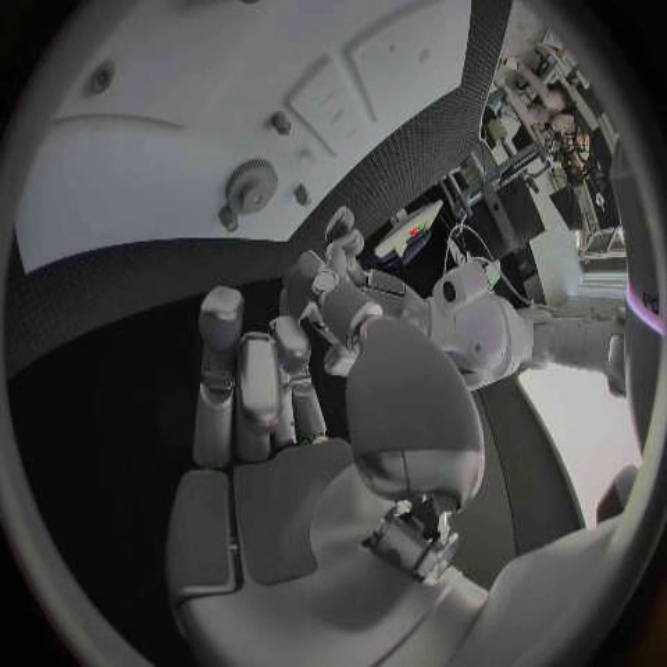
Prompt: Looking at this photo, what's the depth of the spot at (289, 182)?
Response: The distance from the camera to the spot at (289, 182) is 8.3 inches.

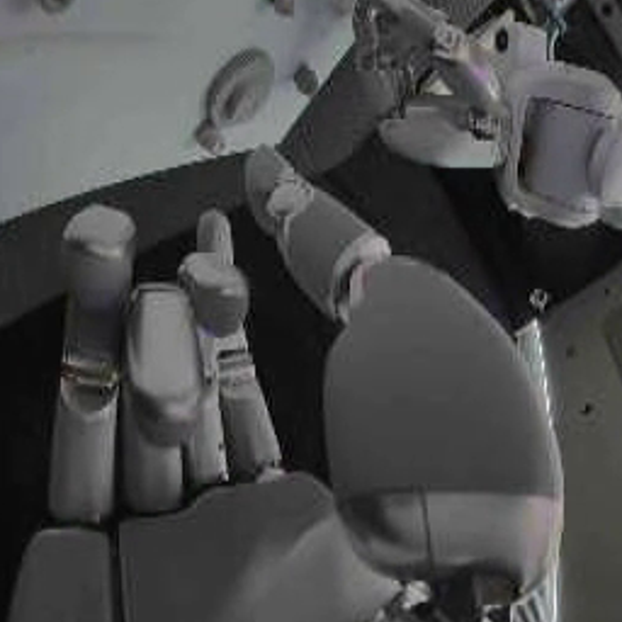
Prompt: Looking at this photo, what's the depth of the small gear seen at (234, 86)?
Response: The distance from the camera to the small gear seen at (234, 86) is 8.1 inches.

